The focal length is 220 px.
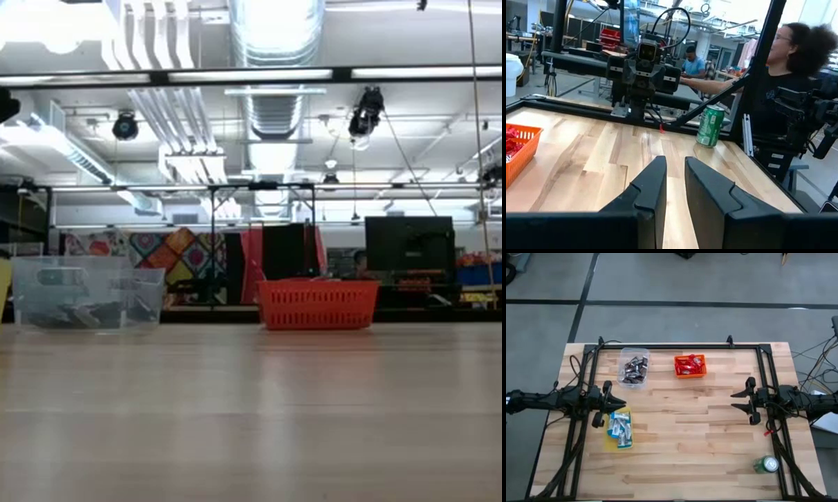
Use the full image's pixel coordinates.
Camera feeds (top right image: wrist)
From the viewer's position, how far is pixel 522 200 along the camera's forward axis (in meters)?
0.318

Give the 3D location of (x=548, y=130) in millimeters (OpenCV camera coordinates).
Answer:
(-326, 16, 568)

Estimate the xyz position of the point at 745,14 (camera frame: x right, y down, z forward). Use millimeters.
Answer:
(1316, -1990, 4168)

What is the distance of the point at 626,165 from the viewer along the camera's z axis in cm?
48.9

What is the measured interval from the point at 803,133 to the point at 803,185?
8.203ft

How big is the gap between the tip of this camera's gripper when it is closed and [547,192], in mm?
328

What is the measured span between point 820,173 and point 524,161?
11.849ft

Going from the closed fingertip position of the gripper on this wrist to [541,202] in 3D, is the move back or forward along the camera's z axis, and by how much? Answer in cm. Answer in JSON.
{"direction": "forward", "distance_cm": 21.5}

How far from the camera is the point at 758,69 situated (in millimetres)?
755

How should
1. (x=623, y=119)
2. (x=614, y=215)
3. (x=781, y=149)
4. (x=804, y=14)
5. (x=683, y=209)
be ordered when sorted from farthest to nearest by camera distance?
(x=804, y=14) > (x=781, y=149) > (x=623, y=119) > (x=683, y=209) > (x=614, y=215)

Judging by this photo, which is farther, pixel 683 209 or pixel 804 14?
pixel 804 14

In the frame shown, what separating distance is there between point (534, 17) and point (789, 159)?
15.571 feet

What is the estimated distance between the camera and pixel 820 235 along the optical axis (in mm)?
38

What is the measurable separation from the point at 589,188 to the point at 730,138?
0.570 m

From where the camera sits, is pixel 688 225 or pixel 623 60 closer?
pixel 688 225

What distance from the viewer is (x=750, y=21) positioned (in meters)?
4.203

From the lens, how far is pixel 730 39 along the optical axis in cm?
429.7

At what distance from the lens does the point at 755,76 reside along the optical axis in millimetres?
761

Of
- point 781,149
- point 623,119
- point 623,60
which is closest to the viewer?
point 623,60

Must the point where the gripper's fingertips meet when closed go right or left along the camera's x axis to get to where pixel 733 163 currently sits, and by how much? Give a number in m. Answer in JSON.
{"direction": "right", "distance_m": 0.169}

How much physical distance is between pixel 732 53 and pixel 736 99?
387.9 cm

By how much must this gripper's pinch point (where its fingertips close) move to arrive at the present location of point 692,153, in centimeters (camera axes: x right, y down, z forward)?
(5.7, 6.2, 53.3)

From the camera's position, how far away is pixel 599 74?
3.541ft

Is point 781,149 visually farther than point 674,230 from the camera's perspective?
Yes

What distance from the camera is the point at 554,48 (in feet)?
3.399

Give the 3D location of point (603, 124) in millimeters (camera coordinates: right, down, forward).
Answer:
(-220, -1, 701)

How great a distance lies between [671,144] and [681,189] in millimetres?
227
